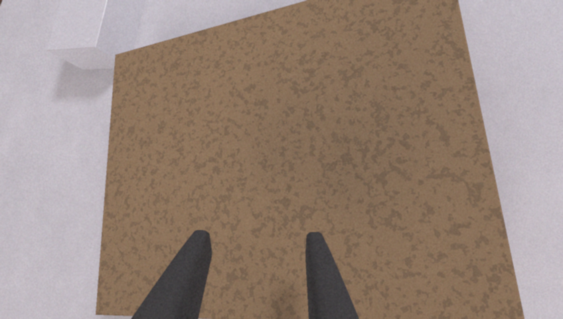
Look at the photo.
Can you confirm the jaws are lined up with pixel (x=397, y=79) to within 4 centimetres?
No
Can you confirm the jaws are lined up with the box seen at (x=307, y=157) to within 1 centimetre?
No
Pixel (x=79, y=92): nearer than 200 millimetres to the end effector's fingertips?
No
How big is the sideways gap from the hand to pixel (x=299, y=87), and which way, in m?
Close to 0.018 metres to the right.
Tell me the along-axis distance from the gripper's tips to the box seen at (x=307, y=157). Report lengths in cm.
Roughly 4.7 centimetres.
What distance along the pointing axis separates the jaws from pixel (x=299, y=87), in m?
0.075 metres in the pointing direction.
